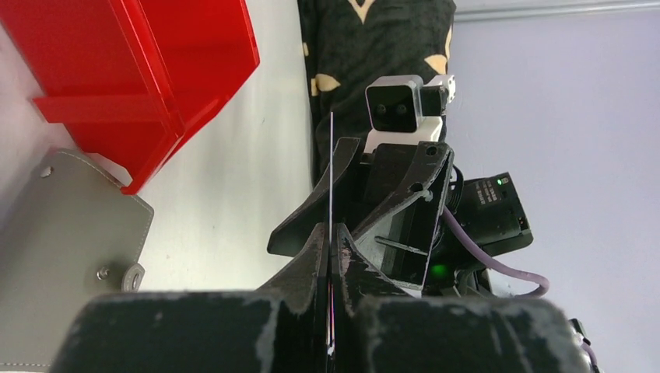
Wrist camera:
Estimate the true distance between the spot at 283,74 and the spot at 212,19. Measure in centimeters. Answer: 30 centimeters
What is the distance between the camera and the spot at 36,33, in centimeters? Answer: 16 centimeters
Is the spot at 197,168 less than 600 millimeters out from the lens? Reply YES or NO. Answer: YES
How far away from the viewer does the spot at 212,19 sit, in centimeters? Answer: 24 centimeters
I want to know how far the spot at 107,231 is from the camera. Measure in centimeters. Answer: 20 centimeters
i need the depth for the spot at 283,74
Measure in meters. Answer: 0.53 meters
